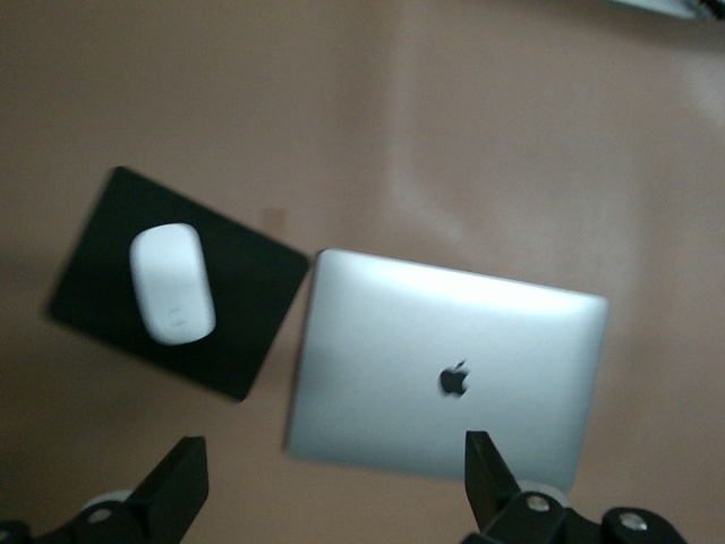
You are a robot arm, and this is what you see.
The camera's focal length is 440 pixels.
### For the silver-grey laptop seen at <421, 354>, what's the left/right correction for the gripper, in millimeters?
right 66

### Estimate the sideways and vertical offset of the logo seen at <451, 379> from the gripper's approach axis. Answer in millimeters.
right 96 / down 66

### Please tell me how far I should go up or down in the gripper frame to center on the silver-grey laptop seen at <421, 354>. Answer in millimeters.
down 39

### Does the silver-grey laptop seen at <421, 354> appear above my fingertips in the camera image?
yes

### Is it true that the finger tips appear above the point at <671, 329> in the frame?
no

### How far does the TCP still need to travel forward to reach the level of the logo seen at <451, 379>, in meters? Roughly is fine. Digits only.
0.28

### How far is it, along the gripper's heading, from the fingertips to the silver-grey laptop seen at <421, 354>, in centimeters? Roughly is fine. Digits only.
27

